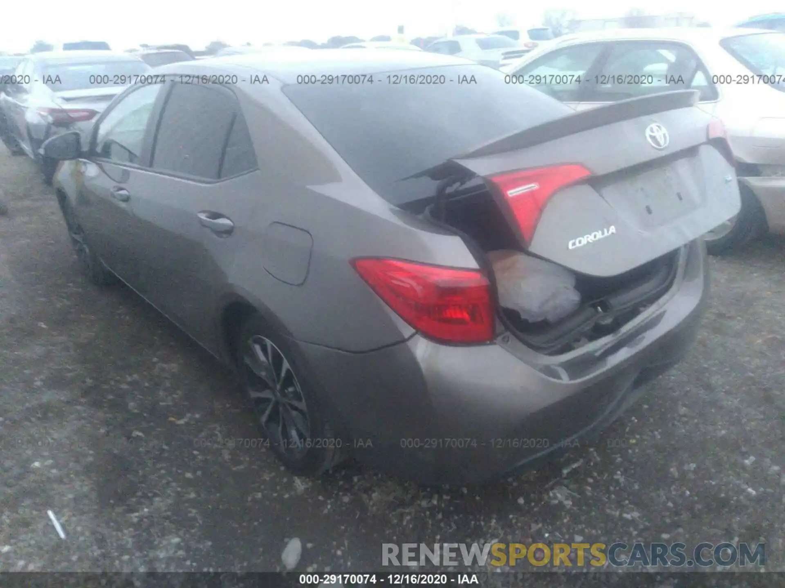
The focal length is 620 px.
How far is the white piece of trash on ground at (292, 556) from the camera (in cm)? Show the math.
Edges: (299, 539), (285, 567)
Physical size ≈ 11.8 cm
Size in the image = √((299 − 285)² + (567 − 539)²) = 31 px
Depth = focal length × physical size / size in the image = 620 × 11.8 / 31 = 236.0 cm
